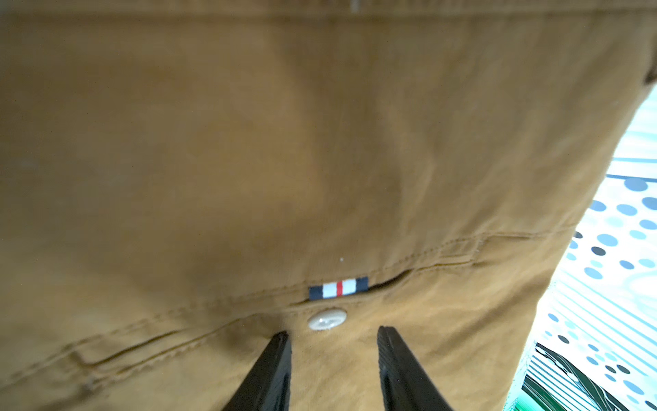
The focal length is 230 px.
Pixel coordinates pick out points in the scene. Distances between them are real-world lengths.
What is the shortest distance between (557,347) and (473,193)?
431mm

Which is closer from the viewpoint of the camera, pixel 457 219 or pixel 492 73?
pixel 492 73

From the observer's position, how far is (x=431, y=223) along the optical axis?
0.104 meters

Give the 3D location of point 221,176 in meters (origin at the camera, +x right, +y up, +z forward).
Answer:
(-0.030, 0.007, 0.064)

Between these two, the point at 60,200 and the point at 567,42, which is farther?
the point at 567,42

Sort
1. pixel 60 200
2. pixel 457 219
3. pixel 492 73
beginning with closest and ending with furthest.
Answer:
pixel 60 200 → pixel 492 73 → pixel 457 219

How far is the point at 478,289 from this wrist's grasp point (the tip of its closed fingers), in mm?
98

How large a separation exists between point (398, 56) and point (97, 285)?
0.102 m

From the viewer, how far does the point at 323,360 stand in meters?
0.111

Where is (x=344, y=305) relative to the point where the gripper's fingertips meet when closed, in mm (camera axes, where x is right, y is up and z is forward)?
(6, 9, 5)

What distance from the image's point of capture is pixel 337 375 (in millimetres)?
121

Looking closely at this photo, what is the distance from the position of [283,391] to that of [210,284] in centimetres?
4.7

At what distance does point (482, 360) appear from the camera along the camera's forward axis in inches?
7.42

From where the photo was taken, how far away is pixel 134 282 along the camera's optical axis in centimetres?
6.6

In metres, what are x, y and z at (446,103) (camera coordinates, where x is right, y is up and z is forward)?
(0.039, 0.032, 0.078)

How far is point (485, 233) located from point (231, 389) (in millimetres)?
134

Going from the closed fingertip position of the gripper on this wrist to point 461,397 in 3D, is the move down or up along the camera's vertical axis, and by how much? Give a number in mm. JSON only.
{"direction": "down", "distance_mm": 108}

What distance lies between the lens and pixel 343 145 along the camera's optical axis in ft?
0.241

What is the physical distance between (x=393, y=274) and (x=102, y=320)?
104mm

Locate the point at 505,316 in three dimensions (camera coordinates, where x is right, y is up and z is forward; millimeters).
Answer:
(133, -79, 175)

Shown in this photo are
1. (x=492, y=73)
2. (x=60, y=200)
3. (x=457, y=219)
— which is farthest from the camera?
(x=457, y=219)

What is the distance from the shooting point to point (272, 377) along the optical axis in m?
0.070

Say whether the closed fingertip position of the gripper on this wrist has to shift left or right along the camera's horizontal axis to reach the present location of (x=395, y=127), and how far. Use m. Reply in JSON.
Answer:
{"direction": "right", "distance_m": 0.021}

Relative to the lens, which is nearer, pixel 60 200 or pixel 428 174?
pixel 60 200

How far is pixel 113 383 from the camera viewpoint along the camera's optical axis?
72 mm

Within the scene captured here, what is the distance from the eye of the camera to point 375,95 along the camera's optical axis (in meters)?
0.069

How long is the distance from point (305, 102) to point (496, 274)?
0.146 m
